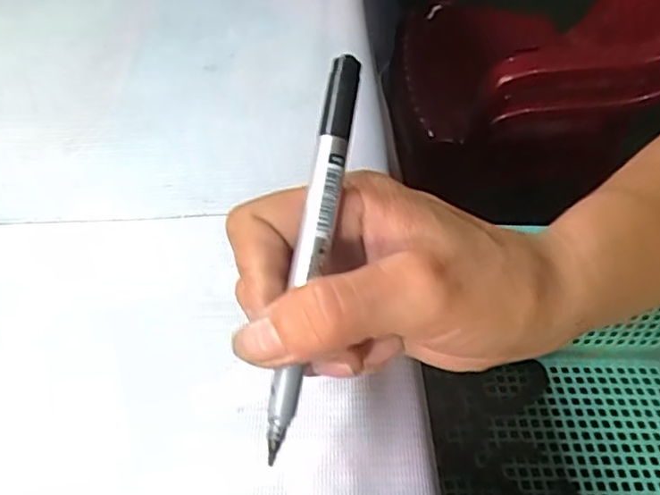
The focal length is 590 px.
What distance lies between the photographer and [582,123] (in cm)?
87.3

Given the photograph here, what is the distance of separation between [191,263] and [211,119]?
0.356 ft

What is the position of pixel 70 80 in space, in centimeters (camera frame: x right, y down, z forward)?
(-16.7, -10.7, 37.5)

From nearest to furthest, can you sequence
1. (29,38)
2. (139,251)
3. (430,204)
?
(430,204) → (139,251) → (29,38)

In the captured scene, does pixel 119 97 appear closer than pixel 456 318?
No

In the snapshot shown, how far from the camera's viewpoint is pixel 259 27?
1.328 feet

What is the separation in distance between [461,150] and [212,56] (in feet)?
1.725

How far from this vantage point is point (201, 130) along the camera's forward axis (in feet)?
1.089

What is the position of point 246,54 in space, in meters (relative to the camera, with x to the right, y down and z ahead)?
(-0.054, -0.125, 0.381)

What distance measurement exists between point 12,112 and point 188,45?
0.122 meters

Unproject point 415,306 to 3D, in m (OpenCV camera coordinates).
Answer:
(0.023, 0.016, 0.159)

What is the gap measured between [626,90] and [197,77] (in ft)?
1.793

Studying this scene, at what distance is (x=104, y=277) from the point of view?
269mm

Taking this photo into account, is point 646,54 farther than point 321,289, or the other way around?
point 646,54

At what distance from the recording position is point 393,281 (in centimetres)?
16.0

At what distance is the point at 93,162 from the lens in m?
0.316

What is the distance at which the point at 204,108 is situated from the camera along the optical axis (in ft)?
1.145

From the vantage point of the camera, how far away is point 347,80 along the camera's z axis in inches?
7.04

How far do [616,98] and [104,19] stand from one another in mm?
578

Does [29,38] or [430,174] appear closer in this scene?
[29,38]

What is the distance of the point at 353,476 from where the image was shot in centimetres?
20.4

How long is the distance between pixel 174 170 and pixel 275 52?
0.125 metres

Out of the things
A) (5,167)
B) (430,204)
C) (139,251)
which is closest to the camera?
(430,204)
